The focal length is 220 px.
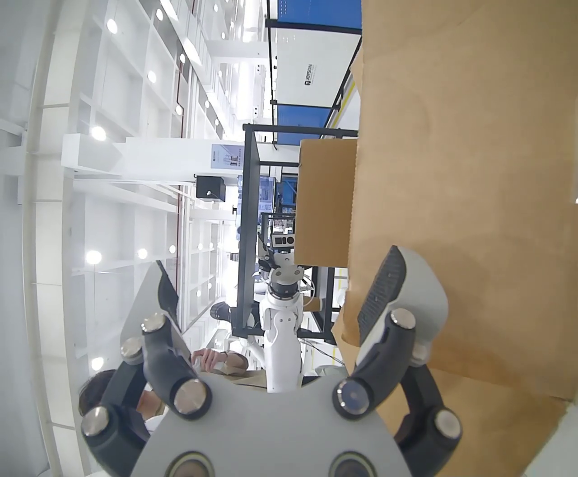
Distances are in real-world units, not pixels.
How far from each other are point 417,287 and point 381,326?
20 millimetres

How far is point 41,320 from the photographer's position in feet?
8.751

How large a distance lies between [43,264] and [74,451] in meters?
2.635

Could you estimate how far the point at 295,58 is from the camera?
7.220 ft

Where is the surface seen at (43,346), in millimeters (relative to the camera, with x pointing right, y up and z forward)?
(-3172, -1421, 2666)

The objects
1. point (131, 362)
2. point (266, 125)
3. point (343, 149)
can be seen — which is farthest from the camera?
point (266, 125)

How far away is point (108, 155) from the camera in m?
3.106

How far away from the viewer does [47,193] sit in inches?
105.62

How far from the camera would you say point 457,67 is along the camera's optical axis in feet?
0.380

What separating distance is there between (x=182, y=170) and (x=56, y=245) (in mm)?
1906

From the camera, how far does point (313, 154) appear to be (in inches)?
16.32

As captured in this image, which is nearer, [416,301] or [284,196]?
[416,301]

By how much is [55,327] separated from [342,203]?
4.012 meters

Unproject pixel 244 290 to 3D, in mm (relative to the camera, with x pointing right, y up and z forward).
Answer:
(-145, -199, 827)

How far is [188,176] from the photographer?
3402mm

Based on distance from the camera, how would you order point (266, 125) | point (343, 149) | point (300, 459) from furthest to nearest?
point (266, 125) → point (343, 149) → point (300, 459)

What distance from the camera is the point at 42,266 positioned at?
267.4 centimetres

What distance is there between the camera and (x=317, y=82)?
8.148ft

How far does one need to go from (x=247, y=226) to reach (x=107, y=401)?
78.8cm

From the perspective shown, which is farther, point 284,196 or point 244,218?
point 284,196

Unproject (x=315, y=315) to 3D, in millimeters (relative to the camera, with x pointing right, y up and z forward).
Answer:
(139, -331, 924)

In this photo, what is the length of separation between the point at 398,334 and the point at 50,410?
4.750m

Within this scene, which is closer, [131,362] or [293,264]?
[131,362]
